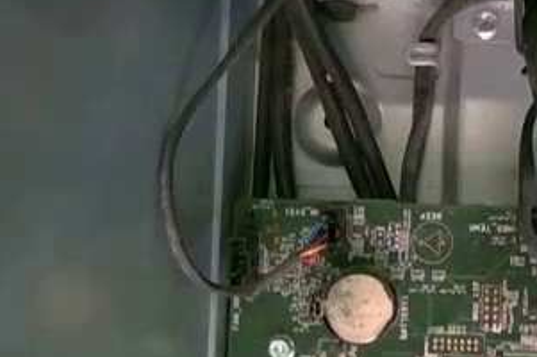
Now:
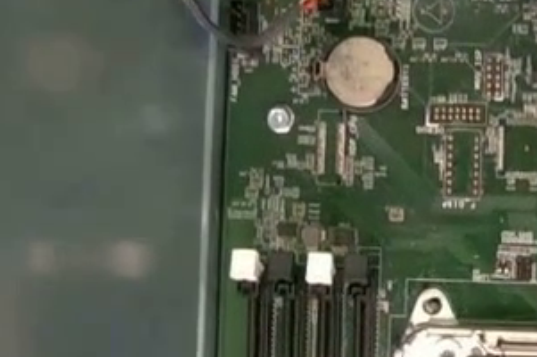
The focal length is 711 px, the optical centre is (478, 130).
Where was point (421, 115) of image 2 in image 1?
[420, 345]
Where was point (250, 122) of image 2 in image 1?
[252, 350]
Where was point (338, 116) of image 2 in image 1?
[338, 346]
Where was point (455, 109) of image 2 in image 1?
[454, 340]
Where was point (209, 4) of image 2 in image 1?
[211, 244]
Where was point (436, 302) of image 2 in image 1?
out of view
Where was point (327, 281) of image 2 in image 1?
out of view
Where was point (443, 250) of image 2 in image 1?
out of view
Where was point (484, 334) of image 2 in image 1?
out of view
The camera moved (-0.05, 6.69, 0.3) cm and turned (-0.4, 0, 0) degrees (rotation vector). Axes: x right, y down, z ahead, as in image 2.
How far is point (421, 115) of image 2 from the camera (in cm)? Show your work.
In image 1: (420, 345)
Lens distortion: small
Corrected for the turn = (420, 345) rotated by (0.4, 0, 0) degrees = (420, 340)
Parallax in y = 340 − 115 = 225 px
Pixels from centre = 340 − 130 = 210 px
Depth = (focal length × move down − pixels from centre × move ahead) / parallax = (711 × 6.69 − 210 × 0.3) / 225 = (4756.59 − 63) / 225 = 4693.59 / 225 = 20.9 cm
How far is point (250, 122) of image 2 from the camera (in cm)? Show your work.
In image 1: (252, 350)
Lens distortion: small
Corrected for the turn = (252, 350) rotated by (0.4, 0, 0) degrees = (252, 345)
Parallax in y = 345 − 122 = 223 px
Pixels from centre = 345 − 130 = 215 px
Depth = (focal length × move down − pixels from centre × move ahead) / parallax = (711 × 6.69 − 215 × 0.3) / 223 = (4756.59 − 64.5) / 223 = 4692.09 / 223 = 21.0 cm
